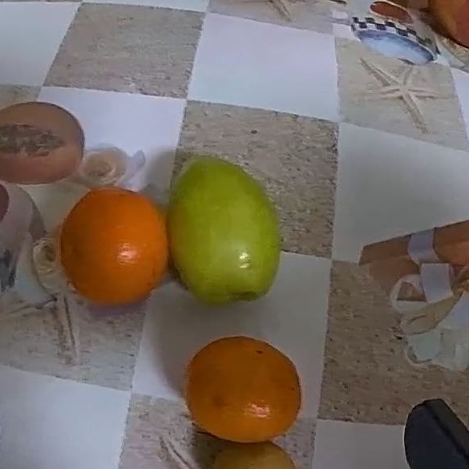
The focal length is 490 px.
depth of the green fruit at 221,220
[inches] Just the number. 6.0
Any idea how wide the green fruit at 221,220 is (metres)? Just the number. 0.035
